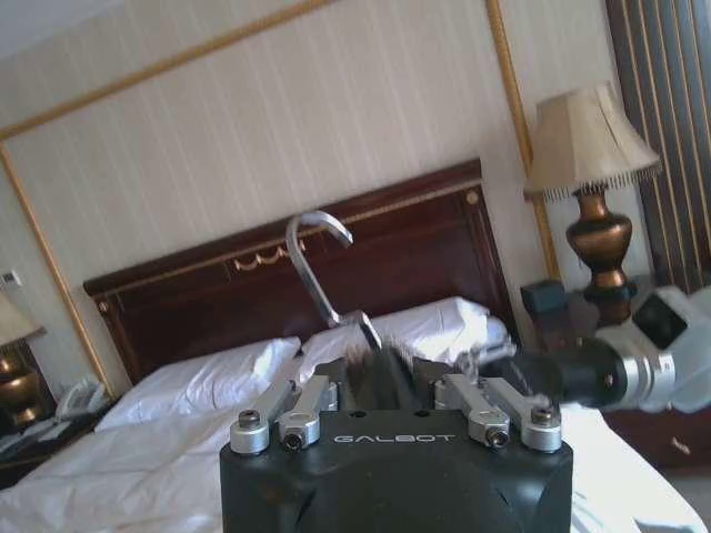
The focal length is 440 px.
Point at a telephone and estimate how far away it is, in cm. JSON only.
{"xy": [84, 399], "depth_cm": 212.6}
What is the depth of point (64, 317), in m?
2.30
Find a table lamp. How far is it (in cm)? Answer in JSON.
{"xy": [20, 394], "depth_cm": 214.6}
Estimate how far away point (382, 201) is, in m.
1.84
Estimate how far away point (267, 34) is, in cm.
181.0
